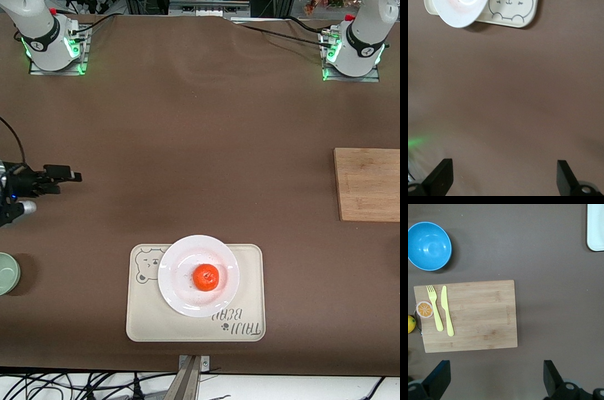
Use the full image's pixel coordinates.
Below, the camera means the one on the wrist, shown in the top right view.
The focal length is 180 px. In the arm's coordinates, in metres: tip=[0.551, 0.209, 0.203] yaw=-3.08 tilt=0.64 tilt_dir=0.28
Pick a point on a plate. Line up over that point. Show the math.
Plate: pixel (457, 10)
Going straight down, the gripper lands at: (577, 109)
Gap right in the picture ≈ -0.299 m
Gap up in the picture ≈ 0.207 m
Picture right, in the arm's axes = (cos(yaw), sin(yaw)) = (cos(-3.08), sin(-3.08)) = (-0.998, -0.062)
Picture up, in the arm's axes = (-sin(yaw), cos(yaw)) = (0.062, -0.998)
Move = gap right × picture right + gap up × picture up = -0.299 × (-0.998, -0.062) + 0.207 × (0.062, -0.998) = (0.311, -0.188) m
Target = tip + move = (0.551, 0.209) + (0.311, -0.188) = (0.862, 0.021) m
Distance to move = √(0.311² + (-0.188)²) = 0.363 m
Lined up before the move (within 0.02 m)? 0.363 ≥ 0.02, so no
